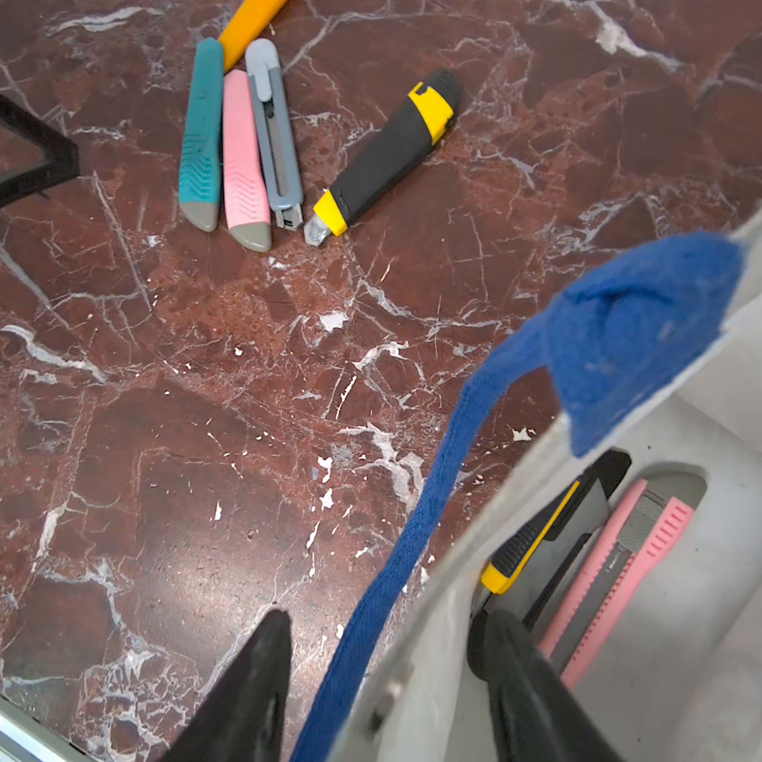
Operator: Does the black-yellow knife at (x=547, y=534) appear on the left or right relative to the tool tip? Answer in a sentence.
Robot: The side of the gripper that the black-yellow knife at (x=547, y=534) is on is the right.
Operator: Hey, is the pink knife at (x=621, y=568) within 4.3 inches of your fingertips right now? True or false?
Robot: false
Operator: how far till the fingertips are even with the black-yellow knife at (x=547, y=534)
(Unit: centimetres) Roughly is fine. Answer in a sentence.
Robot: Looking down the gripper's axis, the fingertips are behind the black-yellow knife at (x=547, y=534) by 13 centimetres.
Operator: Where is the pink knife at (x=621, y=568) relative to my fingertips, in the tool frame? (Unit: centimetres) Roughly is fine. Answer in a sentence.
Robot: The TCP reaches the pink knife at (x=621, y=568) after a tool-frame translation of 14 centimetres right, 12 centimetres down and 13 centimetres forward.
